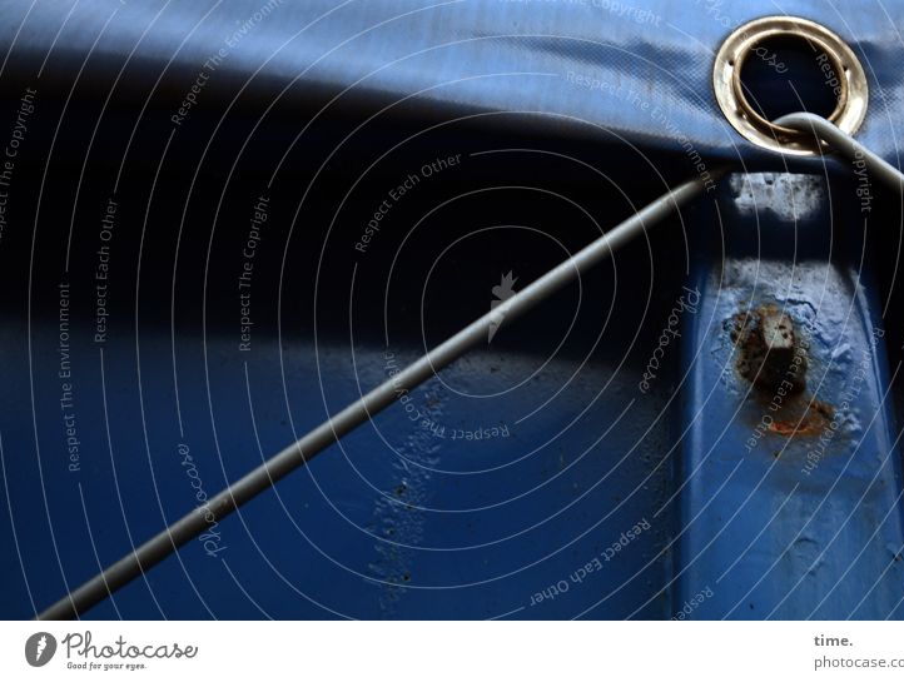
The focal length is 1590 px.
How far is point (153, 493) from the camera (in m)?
0.406
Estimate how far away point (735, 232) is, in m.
0.421
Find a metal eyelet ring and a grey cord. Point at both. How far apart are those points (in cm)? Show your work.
Metal eyelet ring: at (754, 118), depth ≈ 42.0 cm
Grey cord: at (363, 409), depth ≈ 38.1 cm
Offset across the image ≈ 12.5 cm
Depth offset = 42.0 − 38.1 = 3.9 cm
Straight-line distance = √(offset across the image² + depth offset²) = √(12.5² + 3.9²) = 13.1 cm
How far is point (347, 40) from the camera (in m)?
0.416
